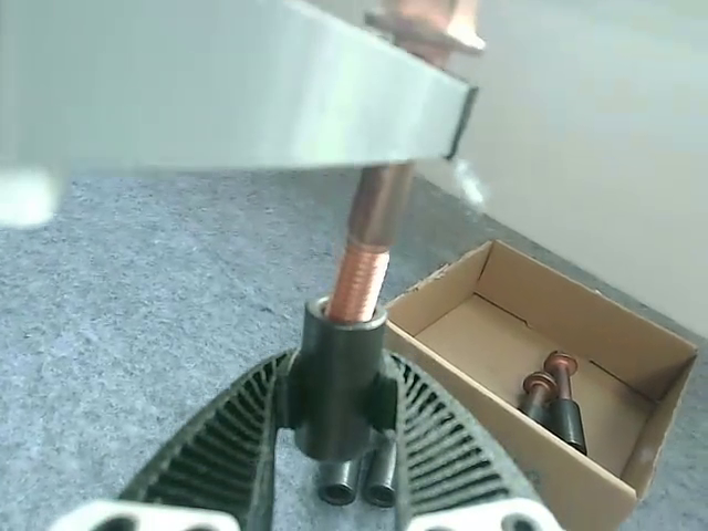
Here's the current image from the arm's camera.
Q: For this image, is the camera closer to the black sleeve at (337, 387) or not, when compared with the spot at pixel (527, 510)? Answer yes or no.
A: no
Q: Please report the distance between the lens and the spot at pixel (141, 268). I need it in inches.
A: around 14.1 inches
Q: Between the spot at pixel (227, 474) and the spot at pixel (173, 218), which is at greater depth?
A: the spot at pixel (173, 218)
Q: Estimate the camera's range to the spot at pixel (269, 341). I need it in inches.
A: around 12.6 inches
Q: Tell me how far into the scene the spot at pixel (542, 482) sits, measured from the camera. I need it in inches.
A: around 9.4 inches
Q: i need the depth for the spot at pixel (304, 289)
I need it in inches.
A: around 14.7 inches
